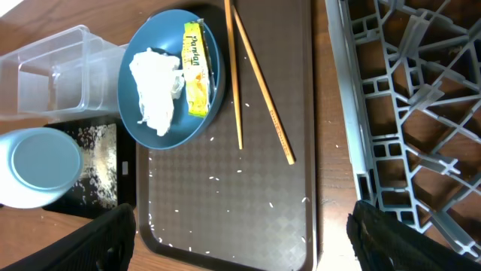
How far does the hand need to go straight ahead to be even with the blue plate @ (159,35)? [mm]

Around 346 millimeters to go.

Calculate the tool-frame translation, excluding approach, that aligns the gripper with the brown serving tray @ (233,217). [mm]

Move the gripper 8 millimeters left and 176 millimeters down.

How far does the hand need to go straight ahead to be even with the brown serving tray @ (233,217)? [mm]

Around 190 millimeters to go.

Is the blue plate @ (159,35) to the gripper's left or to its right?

Confirmed: left.

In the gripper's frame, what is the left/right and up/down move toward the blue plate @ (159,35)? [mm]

The sideways and vertical offset from the gripper's axis to the blue plate @ (159,35) is 128 millimeters left and 54 millimeters up.

